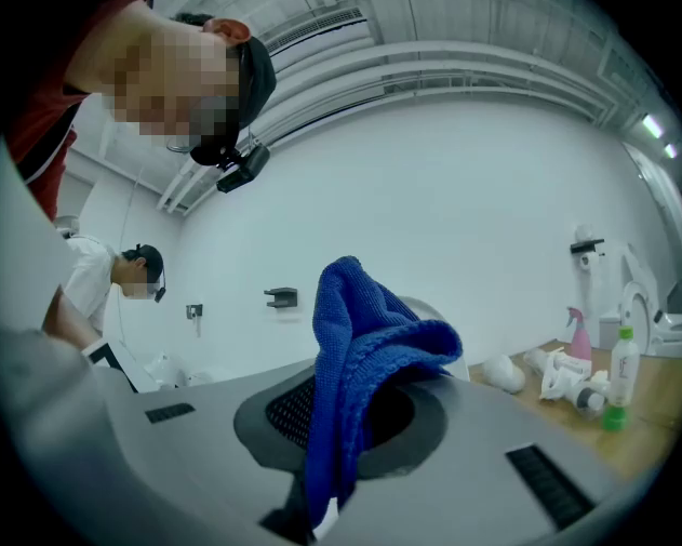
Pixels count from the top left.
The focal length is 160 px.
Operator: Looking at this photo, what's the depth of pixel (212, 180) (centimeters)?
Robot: 197.2 cm
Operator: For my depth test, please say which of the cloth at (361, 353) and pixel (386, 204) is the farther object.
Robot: pixel (386, 204)
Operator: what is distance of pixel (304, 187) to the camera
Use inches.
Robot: 45.3 in
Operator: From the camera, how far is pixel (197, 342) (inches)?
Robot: 50.8 in
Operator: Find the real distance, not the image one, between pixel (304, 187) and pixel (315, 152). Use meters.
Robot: 0.404 m
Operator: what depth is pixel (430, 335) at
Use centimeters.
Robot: 8.3 cm
